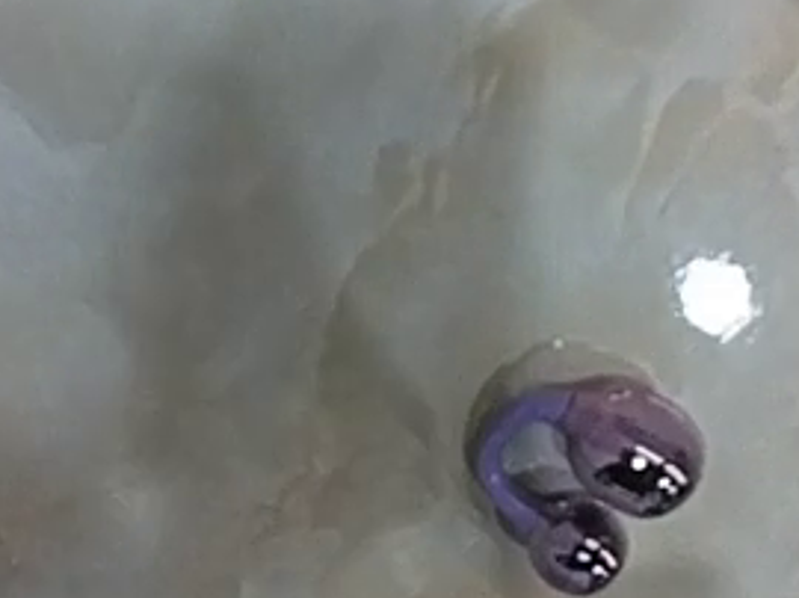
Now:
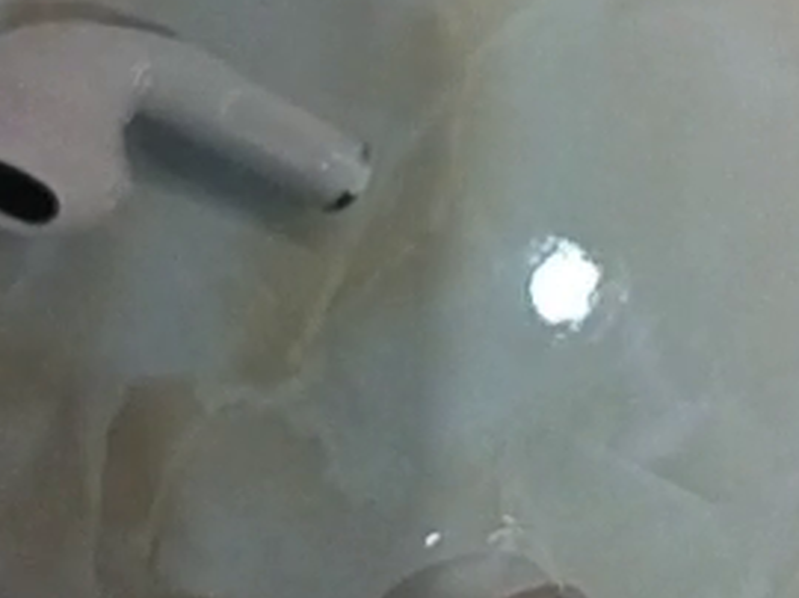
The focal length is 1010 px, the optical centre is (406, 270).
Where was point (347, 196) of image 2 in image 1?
out of view
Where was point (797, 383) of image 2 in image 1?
out of view
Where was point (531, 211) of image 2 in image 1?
out of view
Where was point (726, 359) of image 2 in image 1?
out of view
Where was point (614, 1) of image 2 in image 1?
out of view
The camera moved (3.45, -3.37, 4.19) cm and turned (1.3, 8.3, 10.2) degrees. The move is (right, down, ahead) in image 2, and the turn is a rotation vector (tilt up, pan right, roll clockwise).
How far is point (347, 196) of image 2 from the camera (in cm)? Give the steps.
In image 1: out of view, so can't triangulate
Estimated depth ≈ 7.5 cm
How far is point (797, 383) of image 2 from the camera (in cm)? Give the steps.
In image 1: out of view, so can't triangulate
Estimated depth ≈ 9.8 cm
